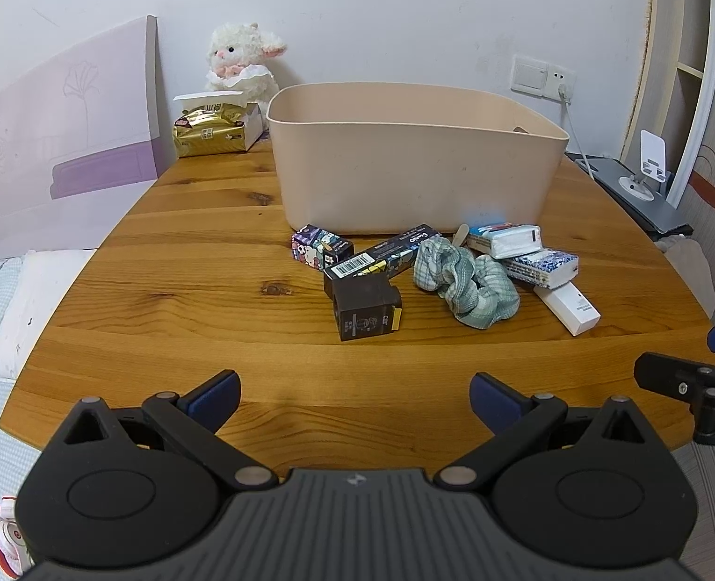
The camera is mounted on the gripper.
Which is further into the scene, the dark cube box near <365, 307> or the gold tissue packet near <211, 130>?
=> gold tissue packet
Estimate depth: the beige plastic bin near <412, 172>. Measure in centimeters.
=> 27.8
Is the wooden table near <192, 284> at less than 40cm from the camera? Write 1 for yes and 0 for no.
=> 1
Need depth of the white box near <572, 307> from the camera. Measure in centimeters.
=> 24.9
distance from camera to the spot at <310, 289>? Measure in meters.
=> 0.284
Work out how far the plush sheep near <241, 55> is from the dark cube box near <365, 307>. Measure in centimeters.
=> 55.6
